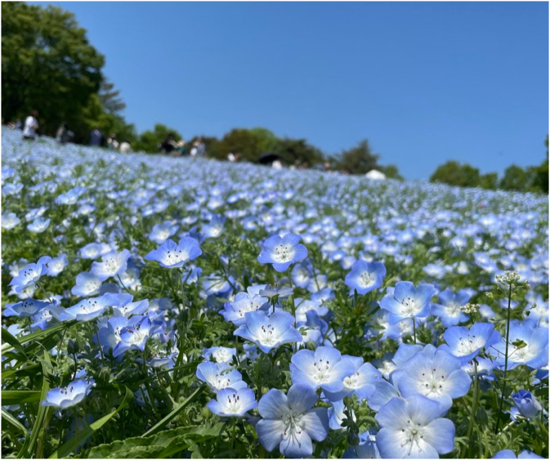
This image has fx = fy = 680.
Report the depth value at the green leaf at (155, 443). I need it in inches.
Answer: It's roughly 10.4in from the lens.
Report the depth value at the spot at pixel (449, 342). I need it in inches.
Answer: It's roughly 10.7in from the lens.
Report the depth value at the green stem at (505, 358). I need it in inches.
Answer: It's roughly 10.7in from the lens.
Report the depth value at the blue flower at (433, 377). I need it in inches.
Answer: It's roughly 10.4in from the lens.
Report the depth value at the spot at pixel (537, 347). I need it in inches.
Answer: It's roughly 10.9in from the lens.
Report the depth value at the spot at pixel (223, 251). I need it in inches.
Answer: It's roughly 12.3in from the lens.
